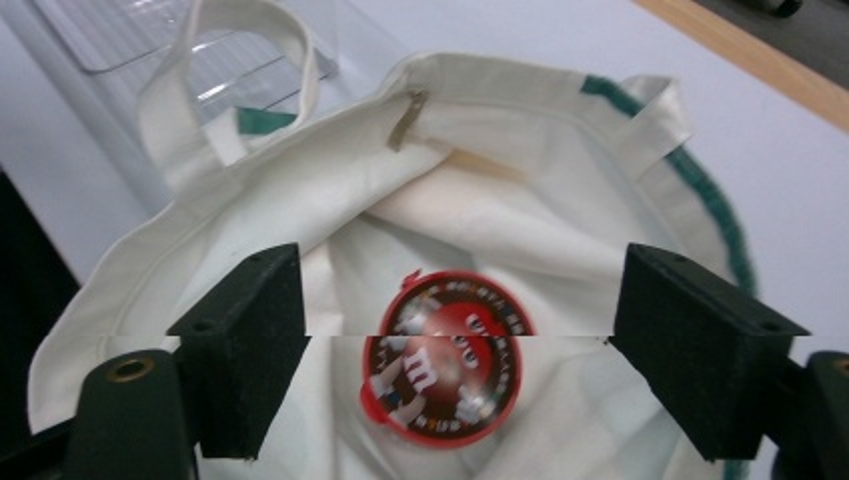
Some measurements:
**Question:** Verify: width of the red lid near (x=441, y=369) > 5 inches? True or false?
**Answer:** False

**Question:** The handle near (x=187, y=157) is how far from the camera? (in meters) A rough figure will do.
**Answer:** 0.17 meters

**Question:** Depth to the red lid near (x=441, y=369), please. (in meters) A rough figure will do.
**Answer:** 0.16 meters

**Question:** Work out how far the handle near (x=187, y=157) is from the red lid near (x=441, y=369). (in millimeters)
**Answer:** 131 millimeters

